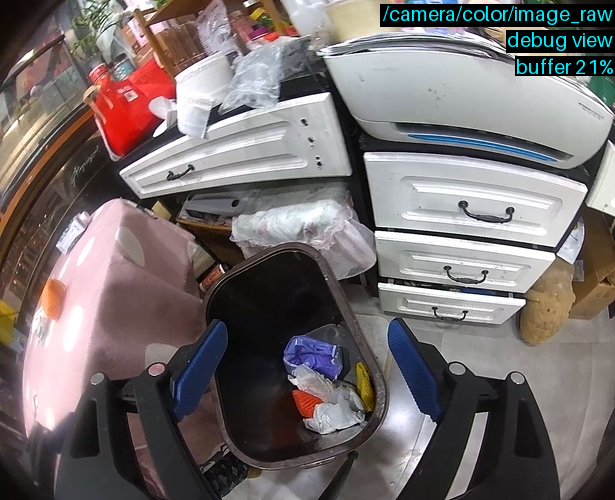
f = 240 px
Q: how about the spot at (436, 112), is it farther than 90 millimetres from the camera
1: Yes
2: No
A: 1
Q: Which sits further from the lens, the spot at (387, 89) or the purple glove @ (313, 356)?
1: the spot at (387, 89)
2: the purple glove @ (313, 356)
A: 2
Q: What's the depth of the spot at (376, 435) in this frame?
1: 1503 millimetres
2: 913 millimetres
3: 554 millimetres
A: 3
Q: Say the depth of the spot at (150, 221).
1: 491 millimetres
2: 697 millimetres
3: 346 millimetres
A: 3
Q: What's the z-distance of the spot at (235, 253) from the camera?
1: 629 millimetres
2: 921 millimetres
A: 2
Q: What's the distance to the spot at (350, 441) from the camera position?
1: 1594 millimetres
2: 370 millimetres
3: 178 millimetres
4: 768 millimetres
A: 3
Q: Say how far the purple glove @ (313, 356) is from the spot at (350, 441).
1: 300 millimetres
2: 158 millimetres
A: 1
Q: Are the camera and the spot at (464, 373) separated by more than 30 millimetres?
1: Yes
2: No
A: 1
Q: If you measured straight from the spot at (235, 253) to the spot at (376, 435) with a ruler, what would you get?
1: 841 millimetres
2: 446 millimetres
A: 1
